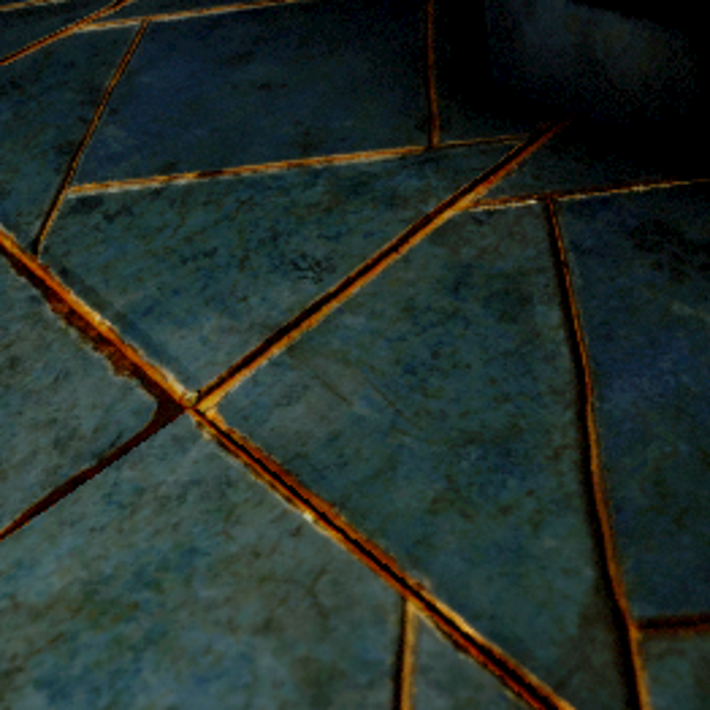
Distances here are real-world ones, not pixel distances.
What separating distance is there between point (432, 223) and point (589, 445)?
1.42 ft

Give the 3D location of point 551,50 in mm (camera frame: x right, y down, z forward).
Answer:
(292, -446, 1250)

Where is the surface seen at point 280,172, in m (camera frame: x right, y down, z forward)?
(-0.11, -0.28, 1.34)

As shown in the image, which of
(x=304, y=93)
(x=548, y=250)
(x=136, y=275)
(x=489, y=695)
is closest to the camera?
(x=489, y=695)

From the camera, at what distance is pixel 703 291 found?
978mm

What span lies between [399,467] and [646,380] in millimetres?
282

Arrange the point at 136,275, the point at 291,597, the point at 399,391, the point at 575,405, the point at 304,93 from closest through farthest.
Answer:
the point at 291,597 → the point at 575,405 → the point at 399,391 → the point at 136,275 → the point at 304,93

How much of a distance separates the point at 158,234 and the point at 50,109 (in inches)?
20.2

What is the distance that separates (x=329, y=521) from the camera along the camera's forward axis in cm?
87

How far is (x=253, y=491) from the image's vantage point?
35.2 inches

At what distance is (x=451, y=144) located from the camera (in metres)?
1.30

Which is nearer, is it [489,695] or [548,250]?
[489,695]

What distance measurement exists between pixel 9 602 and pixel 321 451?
13.0 inches

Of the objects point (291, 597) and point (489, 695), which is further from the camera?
point (291, 597)

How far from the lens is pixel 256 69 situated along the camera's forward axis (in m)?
1.60

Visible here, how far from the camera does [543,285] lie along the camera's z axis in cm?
105

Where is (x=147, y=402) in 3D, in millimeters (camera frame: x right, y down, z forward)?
(-239, 57, 1062)

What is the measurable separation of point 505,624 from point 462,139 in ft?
2.59

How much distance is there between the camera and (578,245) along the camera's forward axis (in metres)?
1.08

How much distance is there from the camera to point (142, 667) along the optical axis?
0.78m

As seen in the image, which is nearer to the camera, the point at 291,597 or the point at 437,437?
the point at 291,597

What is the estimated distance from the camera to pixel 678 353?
3.03ft

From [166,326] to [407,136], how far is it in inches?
19.0
